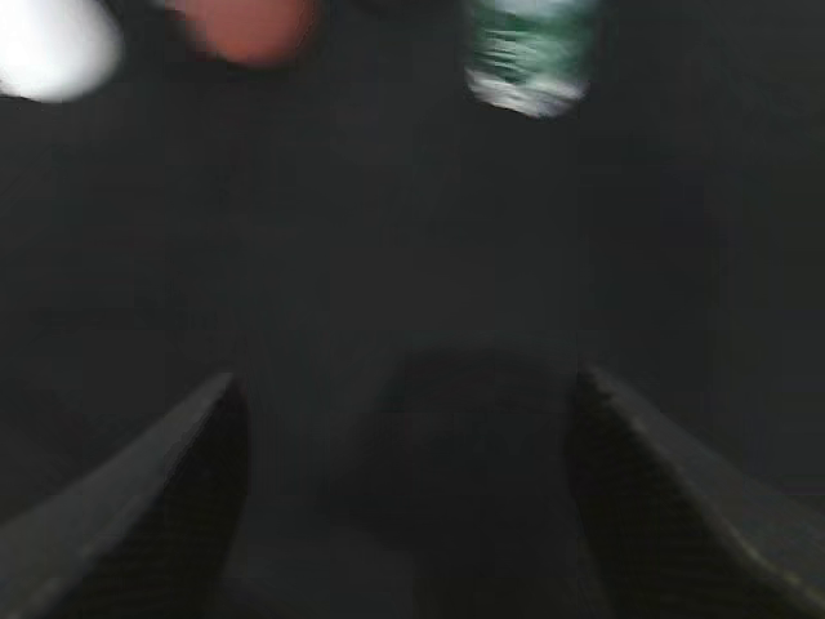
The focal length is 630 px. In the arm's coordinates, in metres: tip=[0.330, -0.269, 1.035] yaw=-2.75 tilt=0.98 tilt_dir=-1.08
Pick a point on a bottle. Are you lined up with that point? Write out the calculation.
Bottle: pixel (529, 63)
Going straight down, the gripper lands at: (465, 568)
Offset right in the picture ≈ 0.056 m
Offset up in the picture ≈ 0.266 m
Picture right, in the arm's axes = (cos(yaw), sin(yaw)) = (cos(-2.75), sin(-2.75)) = (-0.924, -0.382)
Picture up, in the arm's axes = (-sin(yaw), cos(yaw)) = (0.382, -0.924)
Move = offset right * picture right + offset up * picture up = 0.056 * (-0.924, -0.382) + 0.266 * (0.382, -0.924) = (0.050, -0.267) m
Goal = tip + move = (0.330, -0.269) + (0.050, -0.267) = (0.380, -0.536) m
Distance to move = sqrt(0.050^2 + (-0.267)^2) = 0.272 m
Lined up (within 0.02 m)? 0.272 >= 0.02, so no
